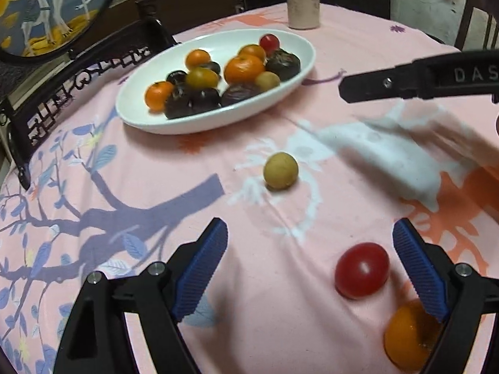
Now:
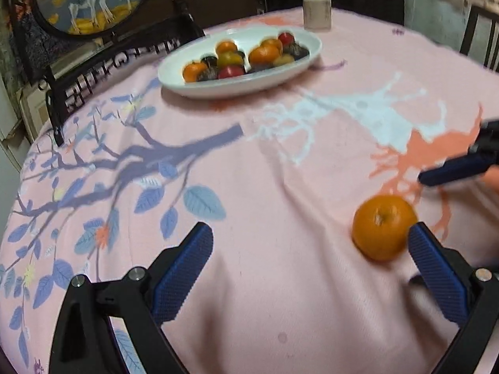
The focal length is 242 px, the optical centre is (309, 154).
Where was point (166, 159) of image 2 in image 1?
[131, 229]
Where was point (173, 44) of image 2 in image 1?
[140, 55]
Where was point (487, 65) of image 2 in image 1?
hidden
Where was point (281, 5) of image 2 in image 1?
[262, 2]
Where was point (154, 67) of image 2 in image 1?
[119, 85]
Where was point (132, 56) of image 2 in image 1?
[95, 74]
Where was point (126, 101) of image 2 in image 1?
[88, 134]
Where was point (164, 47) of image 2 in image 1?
[131, 59]
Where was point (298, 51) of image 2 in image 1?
[286, 61]
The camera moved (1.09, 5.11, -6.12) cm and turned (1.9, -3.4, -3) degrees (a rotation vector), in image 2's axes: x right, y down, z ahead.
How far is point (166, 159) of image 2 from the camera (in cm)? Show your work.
Match in image 1: (131, 229)
Lens distortion: too large to triangulate
Estimated depth: about 20.9 cm
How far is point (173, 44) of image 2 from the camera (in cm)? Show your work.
Match in image 1: (140, 55)
Lens distortion: too large to triangulate
Estimated depth: about 45.0 cm
